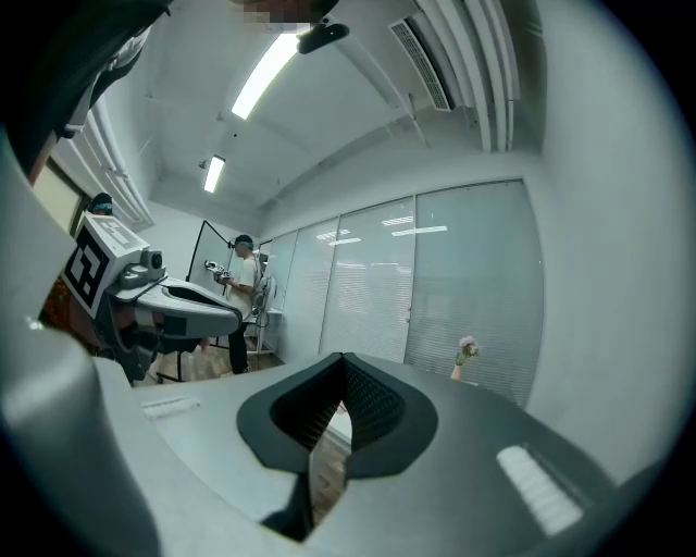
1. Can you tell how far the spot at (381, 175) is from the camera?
1.95 meters
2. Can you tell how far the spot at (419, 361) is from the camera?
1.26 meters
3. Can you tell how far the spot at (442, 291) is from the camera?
1.28 meters
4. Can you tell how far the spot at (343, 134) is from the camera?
1.89 meters
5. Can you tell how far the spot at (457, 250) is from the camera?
1.26 meters
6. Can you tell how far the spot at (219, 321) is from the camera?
0.13 meters
